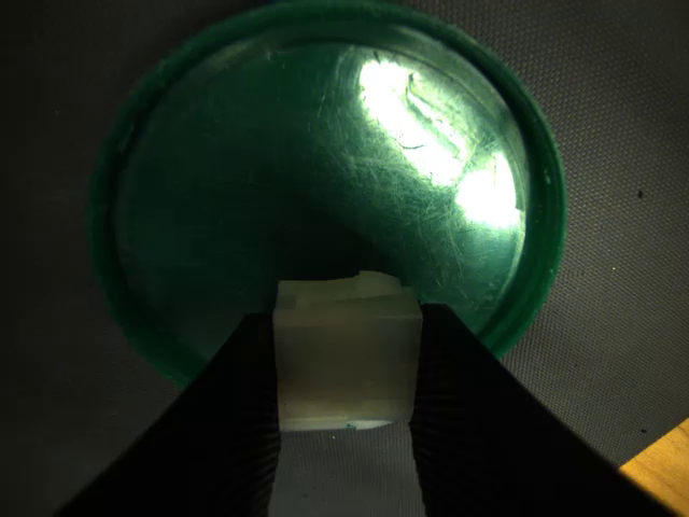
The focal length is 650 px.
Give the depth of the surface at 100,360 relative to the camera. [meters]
0.143 meters
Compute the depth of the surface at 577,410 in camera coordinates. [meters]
0.164 meters
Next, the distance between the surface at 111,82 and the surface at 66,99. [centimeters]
0.9 centimeters
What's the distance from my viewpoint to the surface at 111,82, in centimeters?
11.5 centimeters
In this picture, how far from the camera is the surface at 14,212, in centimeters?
12.5 centimeters
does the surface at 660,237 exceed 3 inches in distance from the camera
yes
